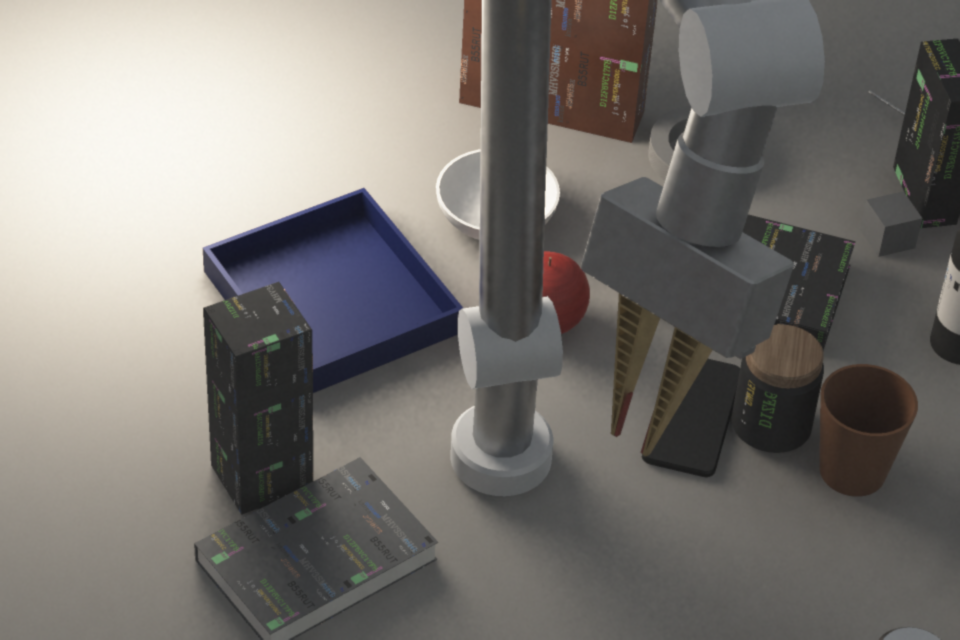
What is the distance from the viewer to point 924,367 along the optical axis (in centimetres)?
238.7

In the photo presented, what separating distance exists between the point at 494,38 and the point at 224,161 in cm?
66.2

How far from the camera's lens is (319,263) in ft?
8.027

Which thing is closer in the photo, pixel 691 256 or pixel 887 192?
pixel 691 256

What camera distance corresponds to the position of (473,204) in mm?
2515

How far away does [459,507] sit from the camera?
2.237 m

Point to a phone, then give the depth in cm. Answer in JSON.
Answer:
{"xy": [699, 423], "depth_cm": 231.1}

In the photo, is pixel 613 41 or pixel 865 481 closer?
pixel 865 481

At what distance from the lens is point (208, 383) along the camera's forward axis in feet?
7.129

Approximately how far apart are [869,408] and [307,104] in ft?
2.357

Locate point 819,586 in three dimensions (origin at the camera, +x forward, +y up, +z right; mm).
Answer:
(2191, -239, 304)

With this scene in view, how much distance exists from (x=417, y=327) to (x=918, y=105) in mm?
574

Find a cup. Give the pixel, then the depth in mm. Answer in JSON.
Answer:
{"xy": [863, 426], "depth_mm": 2289}

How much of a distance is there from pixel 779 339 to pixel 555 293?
224mm

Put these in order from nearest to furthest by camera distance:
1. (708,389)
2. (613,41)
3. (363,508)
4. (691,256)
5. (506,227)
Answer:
1. (691,256)
2. (506,227)
3. (363,508)
4. (708,389)
5. (613,41)

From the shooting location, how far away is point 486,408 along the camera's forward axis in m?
2.197

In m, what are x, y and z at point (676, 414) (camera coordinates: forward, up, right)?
(2.318, -0.090, 0.186)

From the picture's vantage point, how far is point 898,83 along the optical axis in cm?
268.8

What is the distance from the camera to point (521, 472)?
222.7cm
